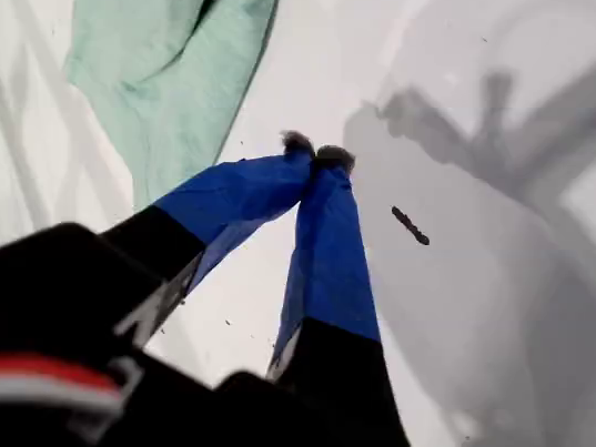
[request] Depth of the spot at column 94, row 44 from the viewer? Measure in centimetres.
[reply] The spot at column 94, row 44 sits about 38.0 cm away.
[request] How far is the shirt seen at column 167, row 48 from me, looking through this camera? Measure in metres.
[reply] 0.285 m or so.
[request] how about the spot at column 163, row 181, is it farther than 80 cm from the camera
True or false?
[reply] False.
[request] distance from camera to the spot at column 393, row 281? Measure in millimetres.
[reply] Estimated at 206 mm.
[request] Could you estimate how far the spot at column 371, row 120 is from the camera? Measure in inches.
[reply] That's 8.0 in.
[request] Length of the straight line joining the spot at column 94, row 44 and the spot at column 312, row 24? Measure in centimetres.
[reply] The distance is about 22.1 cm.
